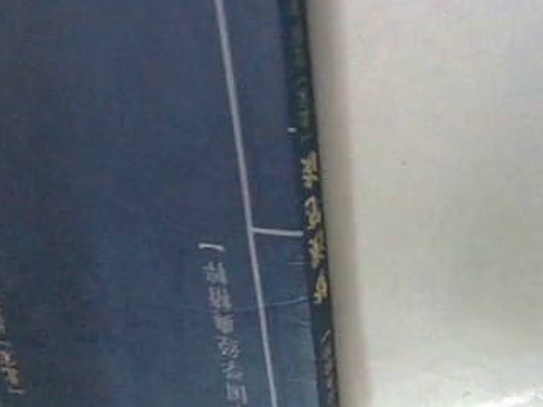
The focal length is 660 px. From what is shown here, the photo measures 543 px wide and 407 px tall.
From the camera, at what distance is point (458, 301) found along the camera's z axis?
10.2 centimetres

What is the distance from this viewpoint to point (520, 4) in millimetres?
83

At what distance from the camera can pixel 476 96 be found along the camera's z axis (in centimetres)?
8.9

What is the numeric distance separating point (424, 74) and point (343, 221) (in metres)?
0.026

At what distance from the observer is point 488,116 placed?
90mm

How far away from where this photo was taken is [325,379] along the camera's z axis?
0.115m

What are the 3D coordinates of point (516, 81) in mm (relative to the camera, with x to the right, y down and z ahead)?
(31, -15, 86)

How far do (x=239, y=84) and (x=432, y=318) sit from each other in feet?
0.154

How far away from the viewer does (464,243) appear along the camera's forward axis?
0.098m

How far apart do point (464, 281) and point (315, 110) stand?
3.4 centimetres

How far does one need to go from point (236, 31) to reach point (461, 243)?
0.044 m

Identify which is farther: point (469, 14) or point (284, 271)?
point (284, 271)

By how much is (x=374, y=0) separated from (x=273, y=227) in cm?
3.7

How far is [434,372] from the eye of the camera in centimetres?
10.9

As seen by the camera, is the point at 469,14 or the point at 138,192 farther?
the point at 138,192

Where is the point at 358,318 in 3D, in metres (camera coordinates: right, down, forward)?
(0.014, 0.019, 0.111)

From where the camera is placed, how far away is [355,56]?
94mm

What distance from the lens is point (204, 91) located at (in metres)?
0.101

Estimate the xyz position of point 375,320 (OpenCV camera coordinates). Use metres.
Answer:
(0.017, 0.019, 0.110)
